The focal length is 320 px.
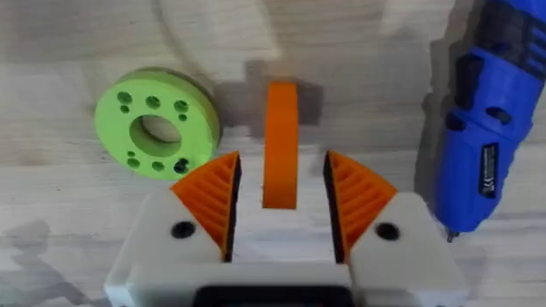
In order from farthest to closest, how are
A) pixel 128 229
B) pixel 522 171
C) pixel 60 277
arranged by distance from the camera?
pixel 60 277 > pixel 128 229 > pixel 522 171

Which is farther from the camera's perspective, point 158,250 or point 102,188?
point 102,188

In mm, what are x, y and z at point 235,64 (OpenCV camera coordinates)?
(-26, -63, 223)

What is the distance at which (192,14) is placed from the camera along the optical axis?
0.669 ft

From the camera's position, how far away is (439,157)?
264 mm

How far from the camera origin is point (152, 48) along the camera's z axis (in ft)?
0.715

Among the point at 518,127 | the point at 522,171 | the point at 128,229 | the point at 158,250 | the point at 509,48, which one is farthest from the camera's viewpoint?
the point at 128,229

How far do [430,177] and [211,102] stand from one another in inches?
7.79

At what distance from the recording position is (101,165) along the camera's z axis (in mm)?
281

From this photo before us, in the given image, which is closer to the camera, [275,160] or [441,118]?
[275,160]

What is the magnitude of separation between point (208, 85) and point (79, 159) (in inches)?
5.53

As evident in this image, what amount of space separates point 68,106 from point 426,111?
27.5 centimetres

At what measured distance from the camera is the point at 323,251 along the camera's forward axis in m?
0.343

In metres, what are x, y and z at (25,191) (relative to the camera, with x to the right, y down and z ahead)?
(-0.233, 0.036, 0.303)

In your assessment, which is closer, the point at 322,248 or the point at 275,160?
the point at 275,160

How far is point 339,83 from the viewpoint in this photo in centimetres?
22.9

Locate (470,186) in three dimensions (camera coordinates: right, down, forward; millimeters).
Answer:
(142, 24, 227)

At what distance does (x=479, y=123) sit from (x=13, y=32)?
0.314m

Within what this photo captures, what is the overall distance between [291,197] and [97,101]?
0.171 meters

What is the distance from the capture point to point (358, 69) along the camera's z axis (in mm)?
222

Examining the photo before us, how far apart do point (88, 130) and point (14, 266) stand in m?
0.244

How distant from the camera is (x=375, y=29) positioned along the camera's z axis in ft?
0.673

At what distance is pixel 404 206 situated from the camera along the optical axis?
0.131 metres
